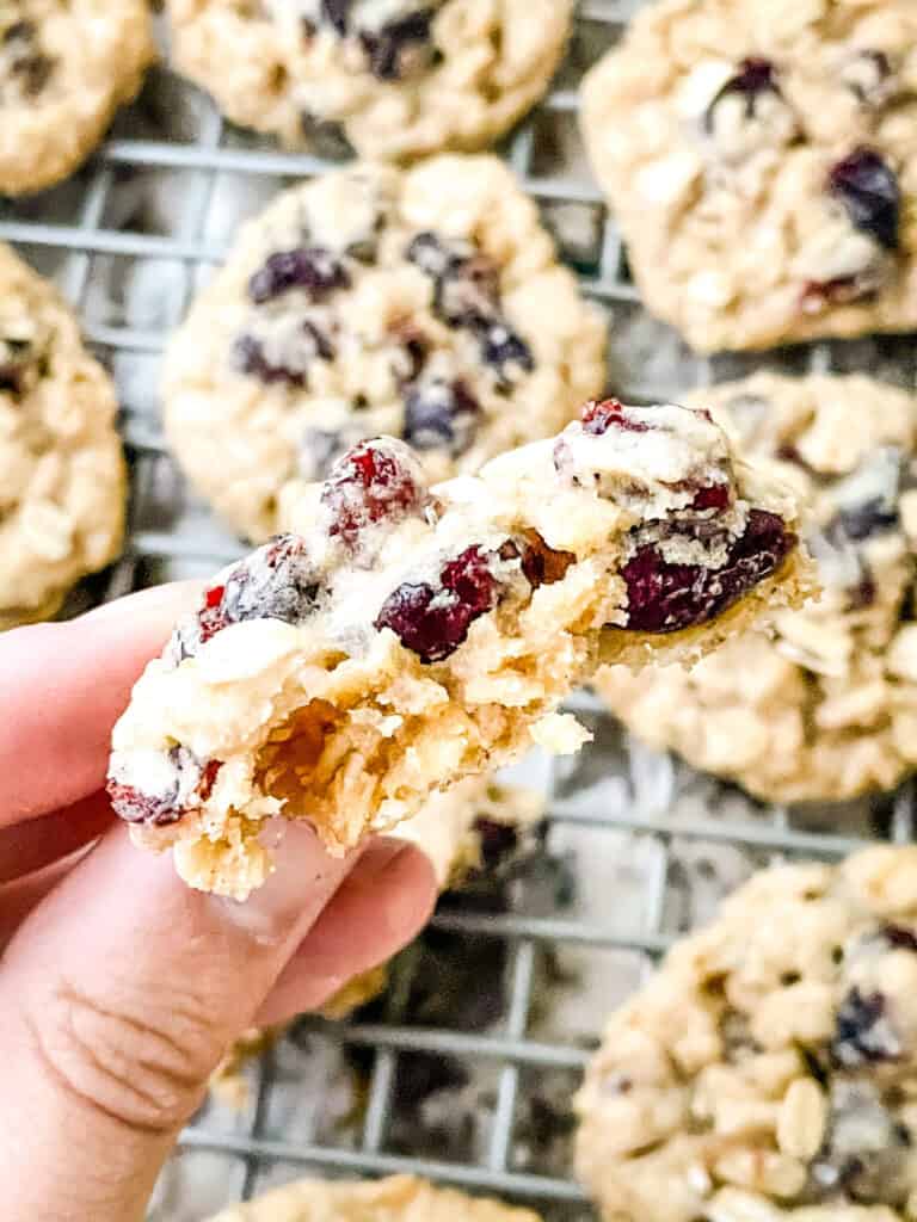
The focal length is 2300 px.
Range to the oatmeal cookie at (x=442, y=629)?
Roughly 7.8 in
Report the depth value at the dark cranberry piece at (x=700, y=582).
Roughly 8.0 in
